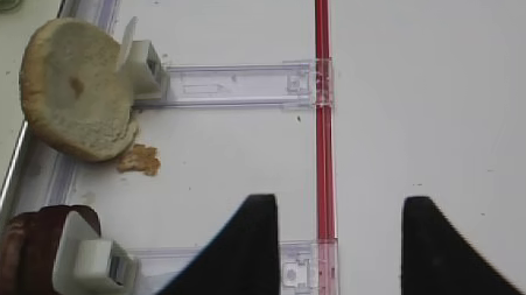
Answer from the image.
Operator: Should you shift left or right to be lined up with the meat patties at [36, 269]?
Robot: Left
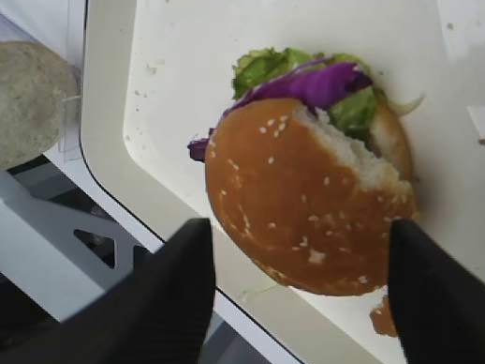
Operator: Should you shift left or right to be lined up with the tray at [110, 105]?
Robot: Left
